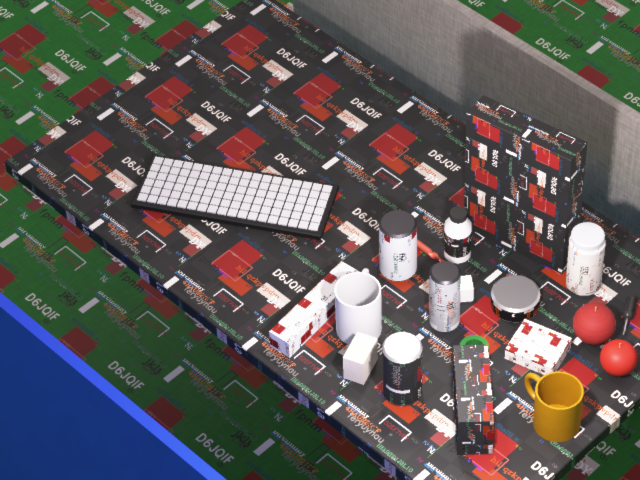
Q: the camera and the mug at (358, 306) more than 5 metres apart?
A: no
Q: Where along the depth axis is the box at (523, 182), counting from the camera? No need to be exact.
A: approx. 3.6 metres
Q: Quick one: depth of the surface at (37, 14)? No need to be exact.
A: approx. 5.1 metres
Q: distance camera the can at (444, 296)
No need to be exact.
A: approx. 3.5 metres
